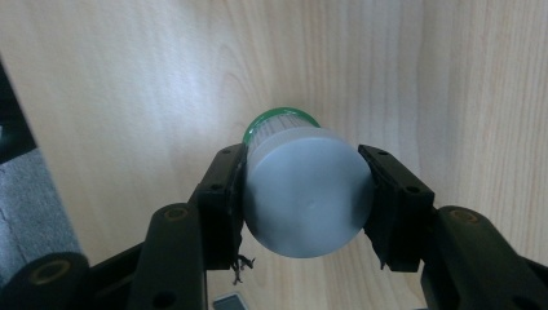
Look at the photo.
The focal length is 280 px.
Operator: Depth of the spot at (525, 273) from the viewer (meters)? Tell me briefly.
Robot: The spot at (525, 273) appears at a camera distance of 0.053 meters.
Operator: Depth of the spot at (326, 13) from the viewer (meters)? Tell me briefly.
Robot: The spot at (326, 13) appears at a camera distance of 0.155 meters.
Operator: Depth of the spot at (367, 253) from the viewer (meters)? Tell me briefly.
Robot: The spot at (367, 253) appears at a camera distance of 0.207 meters.
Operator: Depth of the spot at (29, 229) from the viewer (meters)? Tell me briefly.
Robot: The spot at (29, 229) appears at a camera distance of 0.878 meters.
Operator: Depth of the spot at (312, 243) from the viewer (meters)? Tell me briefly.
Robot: The spot at (312, 243) appears at a camera distance of 0.082 meters.
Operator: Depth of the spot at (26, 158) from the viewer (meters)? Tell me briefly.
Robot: The spot at (26, 158) appears at a camera distance of 0.804 meters.
